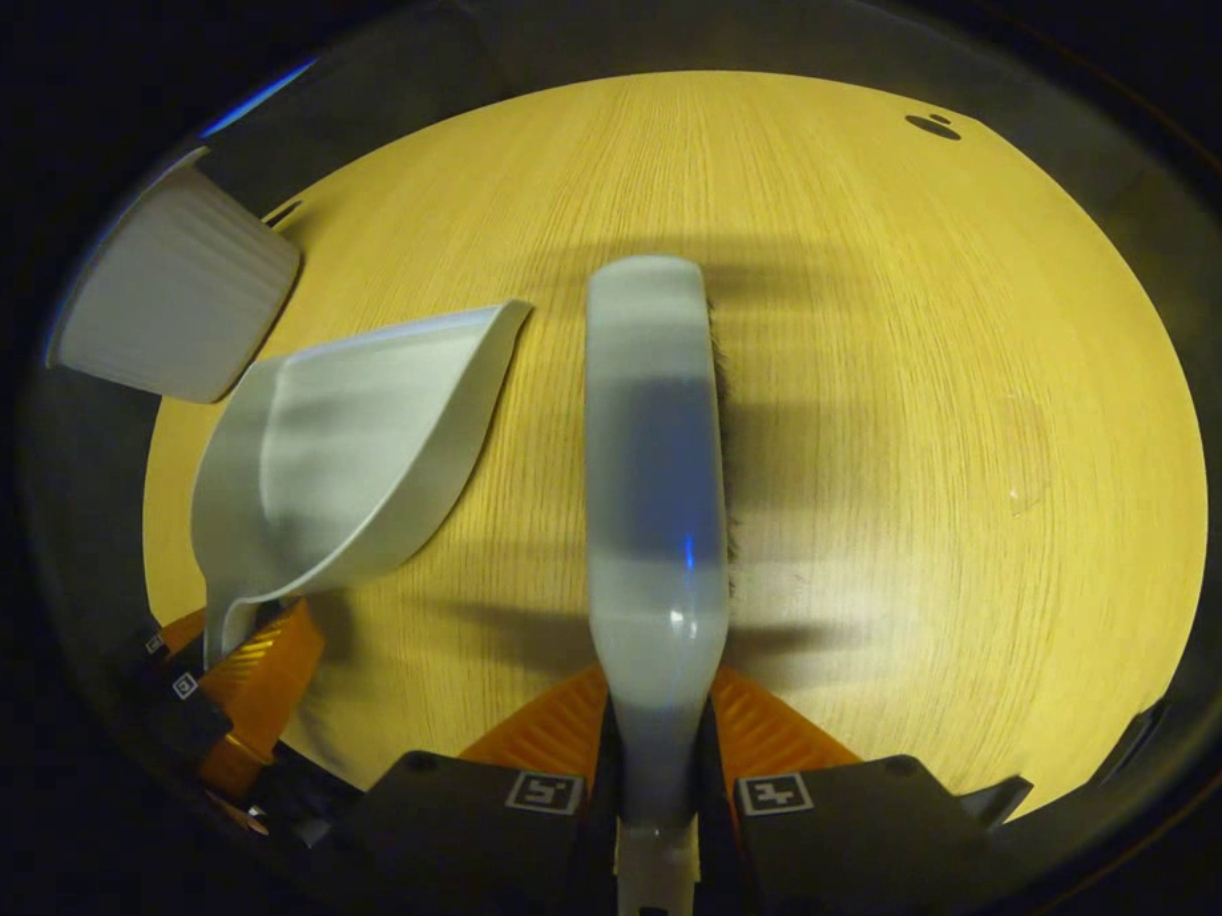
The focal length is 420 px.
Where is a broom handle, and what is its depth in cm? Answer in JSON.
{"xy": [653, 479], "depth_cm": 10.9}
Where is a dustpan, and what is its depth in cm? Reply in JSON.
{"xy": [345, 446], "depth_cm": 17.1}
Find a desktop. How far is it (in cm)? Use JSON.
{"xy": [932, 398], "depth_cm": 13.6}
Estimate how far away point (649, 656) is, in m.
0.102
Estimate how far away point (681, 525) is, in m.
0.107
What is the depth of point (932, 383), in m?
0.137
